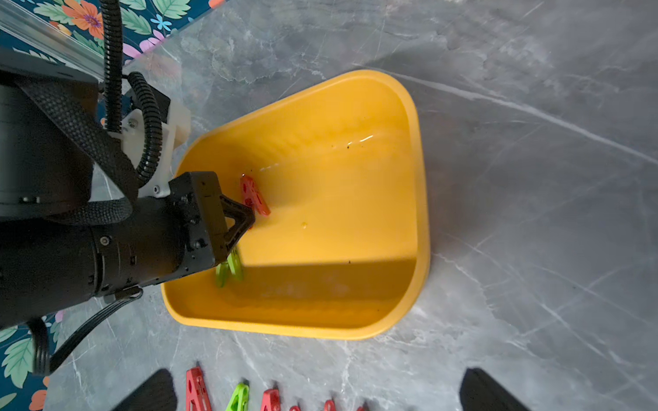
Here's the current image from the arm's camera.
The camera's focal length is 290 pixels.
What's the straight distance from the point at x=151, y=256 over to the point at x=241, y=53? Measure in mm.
~321mm
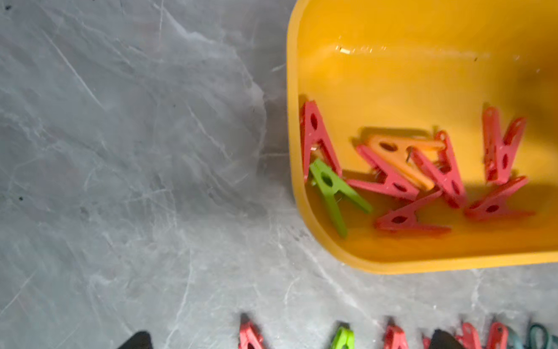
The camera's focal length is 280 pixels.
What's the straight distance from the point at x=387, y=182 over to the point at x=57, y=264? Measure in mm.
~231mm
